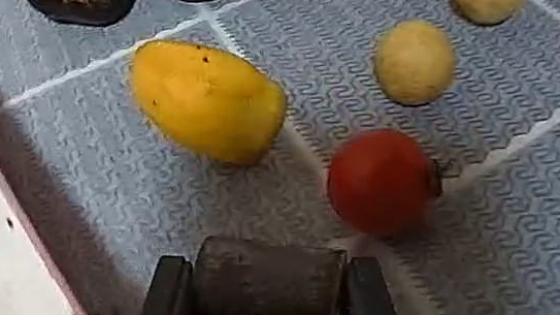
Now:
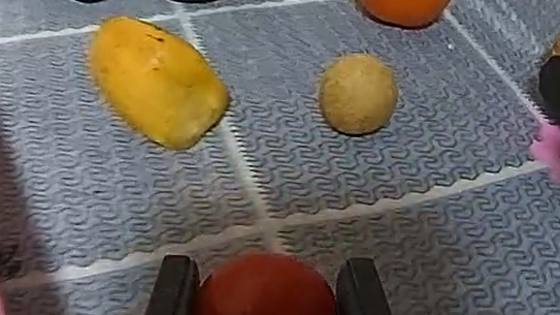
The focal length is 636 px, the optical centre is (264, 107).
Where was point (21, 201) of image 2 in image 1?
[107, 262]
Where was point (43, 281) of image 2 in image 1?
out of view
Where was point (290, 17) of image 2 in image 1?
out of view
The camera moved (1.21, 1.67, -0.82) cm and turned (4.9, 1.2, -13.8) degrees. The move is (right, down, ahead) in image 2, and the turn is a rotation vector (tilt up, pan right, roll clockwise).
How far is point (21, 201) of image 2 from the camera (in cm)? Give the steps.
Same point in image 1: (107, 262)
Lens distortion: too large to triangulate
Depth ≈ 16.3 cm
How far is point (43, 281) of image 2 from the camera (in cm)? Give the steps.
Same point in image 1: out of view, so can't triangulate
Depth ≈ 14.5 cm
